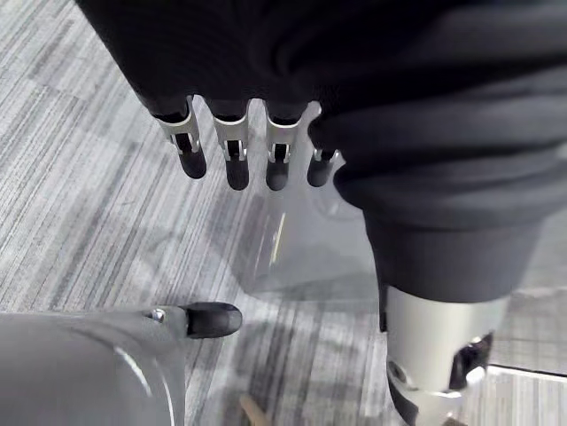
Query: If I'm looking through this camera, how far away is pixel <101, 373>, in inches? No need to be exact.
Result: 6
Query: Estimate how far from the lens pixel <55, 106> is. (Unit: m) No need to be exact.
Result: 0.54
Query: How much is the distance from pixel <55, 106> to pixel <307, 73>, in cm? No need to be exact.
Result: 71
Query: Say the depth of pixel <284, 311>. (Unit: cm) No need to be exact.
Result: 59
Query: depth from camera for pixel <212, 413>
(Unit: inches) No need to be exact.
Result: 20
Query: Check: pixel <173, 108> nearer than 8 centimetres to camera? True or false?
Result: false
